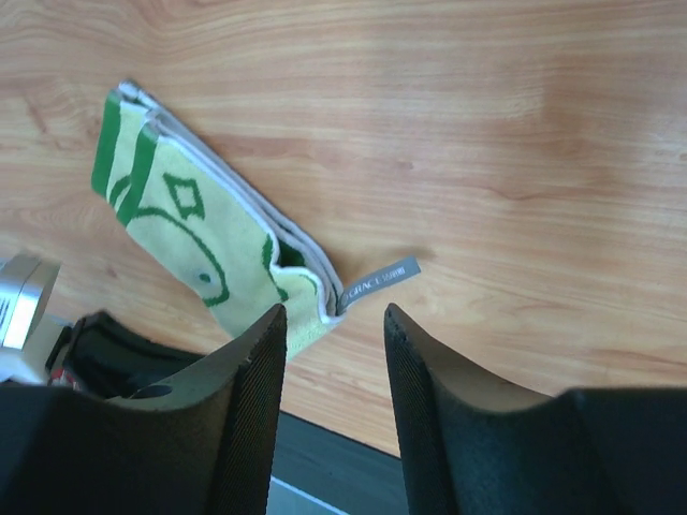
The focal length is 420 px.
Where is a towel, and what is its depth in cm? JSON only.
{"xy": [189, 209], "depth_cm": 31.8}
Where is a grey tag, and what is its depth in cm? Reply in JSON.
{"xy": [402, 270], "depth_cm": 26.1}
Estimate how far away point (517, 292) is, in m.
0.237
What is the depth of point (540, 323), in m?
0.239
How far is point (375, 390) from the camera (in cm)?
33.5
